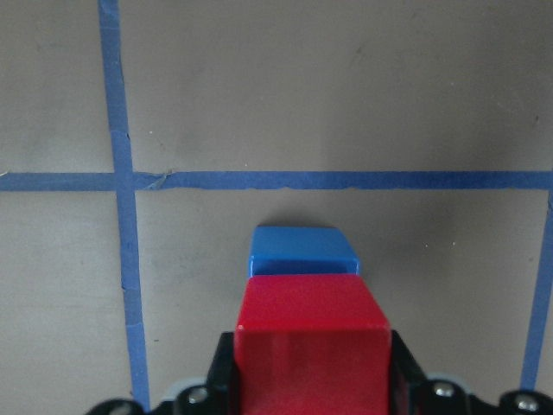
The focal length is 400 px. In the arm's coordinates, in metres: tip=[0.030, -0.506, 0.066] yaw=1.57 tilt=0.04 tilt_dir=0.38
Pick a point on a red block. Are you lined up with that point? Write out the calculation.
Red block: at (314, 336)
Where the gripper would land: (307, 352)
Gap right in the image ≈ 0.000 m
Gap up in the image ≈ 0.019 m
Image right, in the arm's axes = (cos(yaw), sin(yaw)) = (cos(1.57), sin(1.57)) = (0.001, 1.000)
Image up, in the arm's axes = (-sin(yaw), cos(yaw)) = (-1.000, 0.001)
Move = gap right × image right + gap up × image up = 0.000 × (0.001, 1.000) + 0.019 × (-1.000, 0.001) = (-0.019, 0.000) m
New position = tip + move = (0.030, -0.506) + (-0.019, 0.000) = (0.011, -0.506) m
Length of the move = √((-0.019)² + 0.000²) = 0.019 m
Lined up (within 0.02 m)? 0.019 < 0.02, so yes
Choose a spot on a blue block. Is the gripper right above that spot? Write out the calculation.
Blue block: at (282, 250)
Where the gripper would land: (307, 352)
Gap right in the image ≈ -0.008 m
Gap up in the image ≈ 0.034 m
Image right, in the arm's axes = (cos(yaw), sin(yaw)) = (cos(1.57), sin(1.57)) = (0.001, 1.000)
Image up, in the arm's axes = (-sin(yaw), cos(yaw)) = (-1.000, 0.001)
Move = gap right × image right + gap up × image up = -0.008 × (0.001, 1.000) + 0.034 × (-1.000, 0.001) = (-0.034, -0.008) m
New position = tip + move = (0.030, -0.506) + (-0.034, -0.008) = (-0.004, -0.514) m
Length of the move = √((-0.034)² + (-0.008)²) = 0.035 m
Lined up (within 0.02 m)? 0.035 ≥ 0.02, so no
